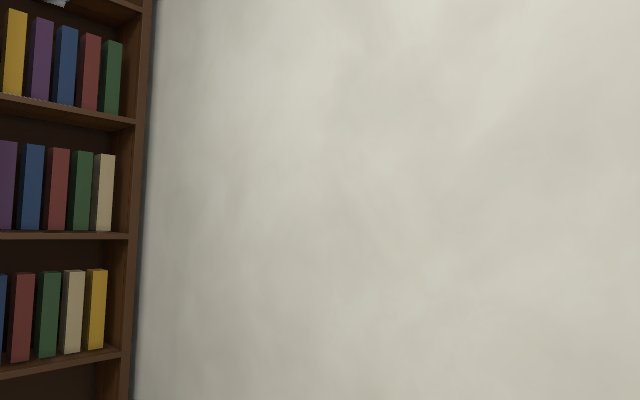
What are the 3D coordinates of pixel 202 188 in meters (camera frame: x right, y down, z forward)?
(-0.438, -0.043, 1.625)

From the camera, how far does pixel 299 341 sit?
1220mm

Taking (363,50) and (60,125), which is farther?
(60,125)

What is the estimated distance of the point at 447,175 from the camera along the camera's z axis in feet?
3.093

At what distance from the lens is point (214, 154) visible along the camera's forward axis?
1584 mm

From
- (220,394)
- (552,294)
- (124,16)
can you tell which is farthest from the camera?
(124,16)

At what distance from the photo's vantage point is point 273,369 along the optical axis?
1287 mm

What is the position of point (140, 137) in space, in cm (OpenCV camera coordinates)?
(-79.1, -27.5, 192.0)

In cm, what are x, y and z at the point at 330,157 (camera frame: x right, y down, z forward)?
(2.9, -11.6, 118.5)

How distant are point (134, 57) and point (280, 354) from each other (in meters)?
1.480

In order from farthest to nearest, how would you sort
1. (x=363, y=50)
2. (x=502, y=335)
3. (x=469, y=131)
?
(x=363, y=50) > (x=469, y=131) > (x=502, y=335)

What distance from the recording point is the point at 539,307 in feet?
2.620

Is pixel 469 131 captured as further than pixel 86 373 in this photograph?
No

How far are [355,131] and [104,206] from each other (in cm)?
127.9

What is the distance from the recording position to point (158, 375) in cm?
176.1

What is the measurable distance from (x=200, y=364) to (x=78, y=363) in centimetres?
56.5

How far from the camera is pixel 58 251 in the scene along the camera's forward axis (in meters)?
1.924

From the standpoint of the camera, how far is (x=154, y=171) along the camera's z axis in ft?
6.251

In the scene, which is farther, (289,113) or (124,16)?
(124,16)

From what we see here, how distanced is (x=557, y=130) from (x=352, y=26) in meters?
0.605

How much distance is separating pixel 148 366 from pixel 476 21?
5.751 ft

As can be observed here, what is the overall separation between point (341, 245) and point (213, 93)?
0.834 meters

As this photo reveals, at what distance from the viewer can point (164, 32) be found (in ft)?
6.323
